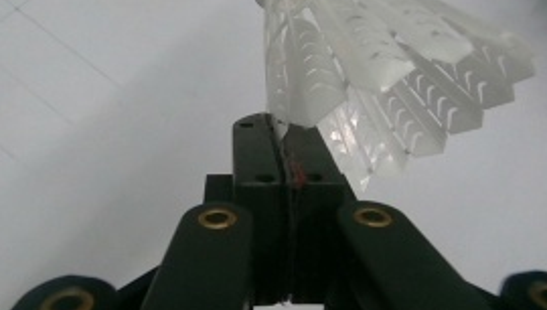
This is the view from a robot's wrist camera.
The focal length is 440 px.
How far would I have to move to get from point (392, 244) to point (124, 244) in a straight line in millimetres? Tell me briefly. Somewhere around 152 millimetres.
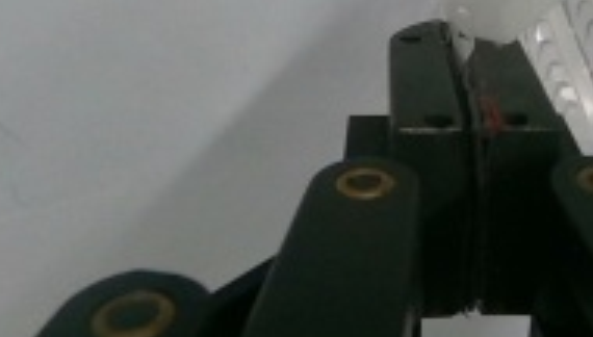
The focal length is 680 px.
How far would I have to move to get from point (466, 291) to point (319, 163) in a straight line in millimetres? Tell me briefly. Somewhere around 40 millimetres.
